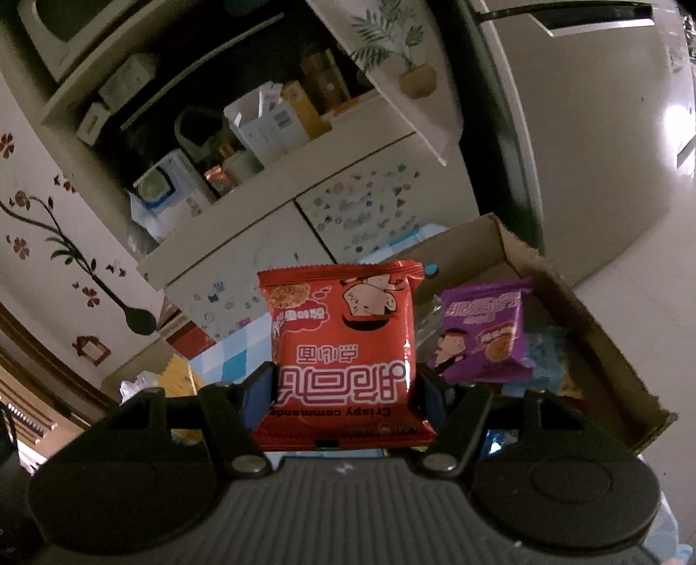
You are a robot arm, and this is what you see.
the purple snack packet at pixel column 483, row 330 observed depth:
24 cm
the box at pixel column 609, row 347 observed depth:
18 cm
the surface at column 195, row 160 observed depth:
45 cm
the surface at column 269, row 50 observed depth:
38 cm
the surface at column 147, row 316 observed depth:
102 cm
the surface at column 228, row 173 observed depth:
42 cm
